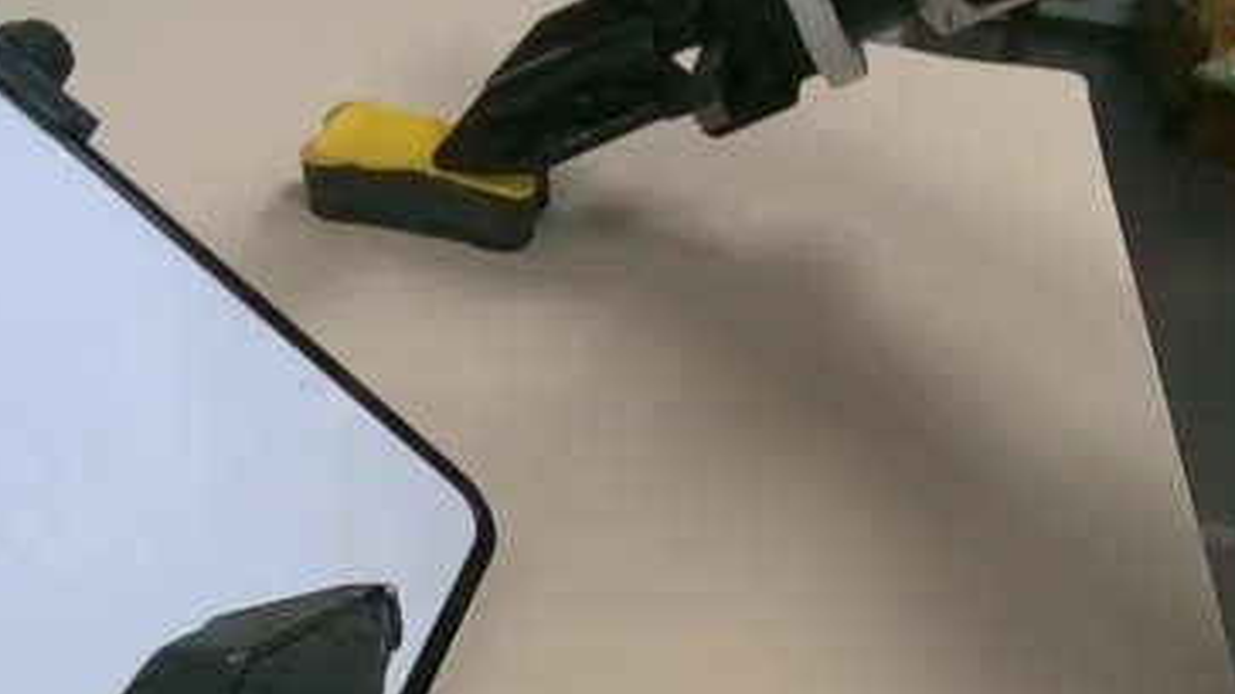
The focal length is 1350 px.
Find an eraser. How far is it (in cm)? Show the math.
Pixel: (423, 171)
Edge pixels: (300, 152), (545, 197)
Size in pixels = sqrt((545 - 300)^2 + (197 - 152)^2) = 249 px
Physical size ≈ 7.5 cm
Distance from the camera = focal length * physical size / size in pixels = 1350 * 7.5 / 249 = 40.7 cm
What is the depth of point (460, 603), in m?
0.269
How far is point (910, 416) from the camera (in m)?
0.363
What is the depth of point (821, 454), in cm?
34.1
